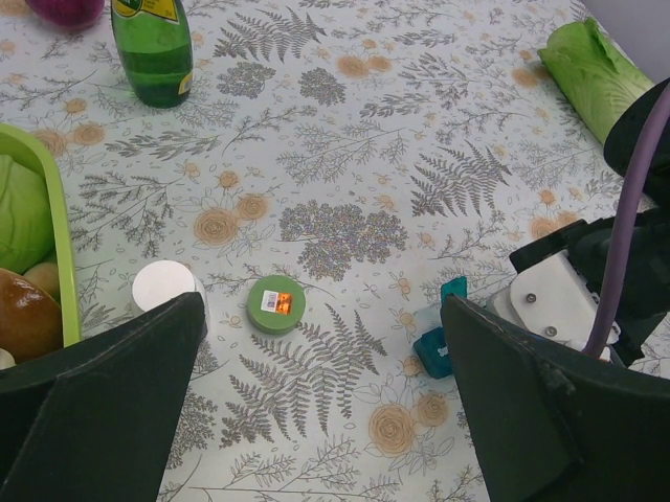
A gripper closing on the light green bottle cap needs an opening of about 4.8 cm.
